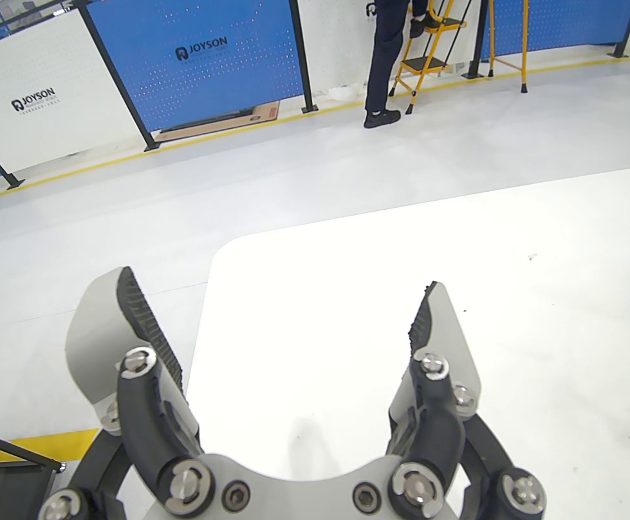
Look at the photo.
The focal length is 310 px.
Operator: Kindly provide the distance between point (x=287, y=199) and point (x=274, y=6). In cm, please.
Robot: Straight-line distance, point (x=287, y=199) to point (x=274, y=6): 153 cm.
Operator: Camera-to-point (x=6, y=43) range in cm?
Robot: Along the camera's viewing axis, point (x=6, y=43) is 199 cm out.
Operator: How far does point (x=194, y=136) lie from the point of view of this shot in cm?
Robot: From the viewpoint of this photo, point (x=194, y=136) is 259 cm away.
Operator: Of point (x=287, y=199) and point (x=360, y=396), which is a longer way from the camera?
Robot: Between point (x=287, y=199) and point (x=360, y=396), the object deeper in the scene is point (x=287, y=199).
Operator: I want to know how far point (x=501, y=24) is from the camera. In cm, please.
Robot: The distance between the camera and point (x=501, y=24) comes out to 243 cm.
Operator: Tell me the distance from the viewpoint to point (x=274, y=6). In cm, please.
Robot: The estimated depth of point (x=274, y=6) from the camera is 221 cm.
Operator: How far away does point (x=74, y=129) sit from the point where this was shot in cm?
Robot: Along the camera's viewing axis, point (x=74, y=129) is 245 cm out.
